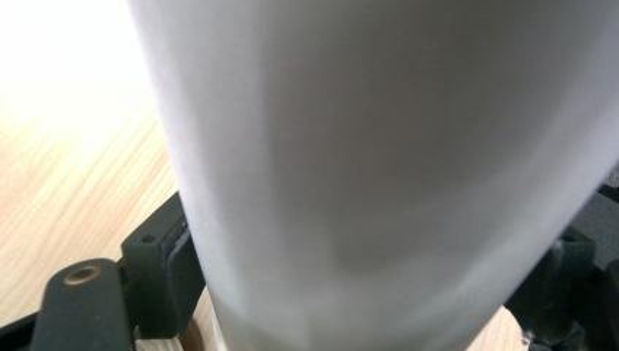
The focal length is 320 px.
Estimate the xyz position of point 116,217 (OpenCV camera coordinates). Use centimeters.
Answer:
(-16.0, 3.4, 26.1)

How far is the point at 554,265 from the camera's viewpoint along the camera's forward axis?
6.2cm

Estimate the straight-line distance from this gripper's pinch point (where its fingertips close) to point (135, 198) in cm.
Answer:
21.9

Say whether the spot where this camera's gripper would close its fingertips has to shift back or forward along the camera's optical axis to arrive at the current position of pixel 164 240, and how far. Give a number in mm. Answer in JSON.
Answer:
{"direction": "back", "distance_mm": 48}

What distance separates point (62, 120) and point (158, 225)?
29.9 cm

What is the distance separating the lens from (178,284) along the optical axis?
0.221 ft

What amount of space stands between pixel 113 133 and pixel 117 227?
0.285ft

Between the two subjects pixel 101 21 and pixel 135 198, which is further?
pixel 101 21

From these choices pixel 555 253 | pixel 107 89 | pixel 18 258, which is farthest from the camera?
pixel 107 89

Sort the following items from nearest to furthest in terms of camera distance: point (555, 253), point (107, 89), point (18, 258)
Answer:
point (555, 253) → point (18, 258) → point (107, 89)

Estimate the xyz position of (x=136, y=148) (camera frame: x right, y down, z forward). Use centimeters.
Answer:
(-15.4, -2.4, 28.0)

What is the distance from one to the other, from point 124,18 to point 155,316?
14.23 inches

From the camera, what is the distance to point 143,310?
2.61 inches

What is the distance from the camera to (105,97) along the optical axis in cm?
29.7

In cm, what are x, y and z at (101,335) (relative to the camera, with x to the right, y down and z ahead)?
(-3.1, 2.4, 4.6)

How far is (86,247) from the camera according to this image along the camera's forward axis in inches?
9.94

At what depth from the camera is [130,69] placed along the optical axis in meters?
0.307

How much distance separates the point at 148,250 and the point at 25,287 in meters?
0.269

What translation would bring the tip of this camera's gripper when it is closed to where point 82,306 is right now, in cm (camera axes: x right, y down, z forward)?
(-4.7, 1.4, -6.2)

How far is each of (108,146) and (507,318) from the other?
1.161ft

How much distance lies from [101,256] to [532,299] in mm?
283

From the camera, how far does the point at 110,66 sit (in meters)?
0.308

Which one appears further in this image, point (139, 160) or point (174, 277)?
point (139, 160)

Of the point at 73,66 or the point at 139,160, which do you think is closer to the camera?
the point at 139,160

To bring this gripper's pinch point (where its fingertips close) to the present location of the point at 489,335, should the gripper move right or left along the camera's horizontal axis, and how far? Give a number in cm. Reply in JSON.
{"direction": "right", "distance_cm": 12.1}

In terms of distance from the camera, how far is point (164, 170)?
27.4cm

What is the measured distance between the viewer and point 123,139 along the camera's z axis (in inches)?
11.14
